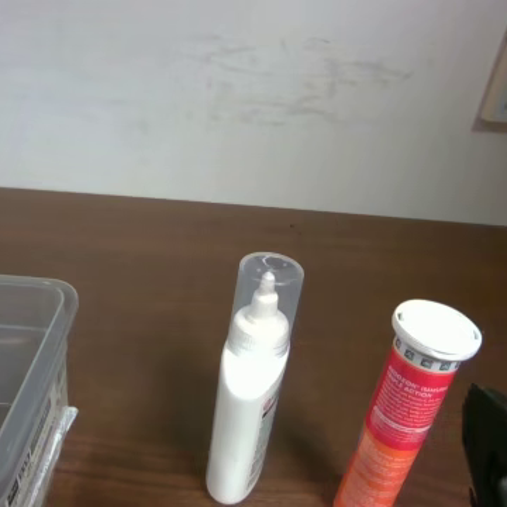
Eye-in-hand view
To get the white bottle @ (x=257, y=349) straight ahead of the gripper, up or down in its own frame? down
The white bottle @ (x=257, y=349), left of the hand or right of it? right
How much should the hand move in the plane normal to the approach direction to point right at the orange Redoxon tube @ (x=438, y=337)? right 9.2 cm and down 3.5 cm
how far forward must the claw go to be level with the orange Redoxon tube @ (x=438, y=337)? ~8.0 cm
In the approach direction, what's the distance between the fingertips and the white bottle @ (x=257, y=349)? ~10.4 cm
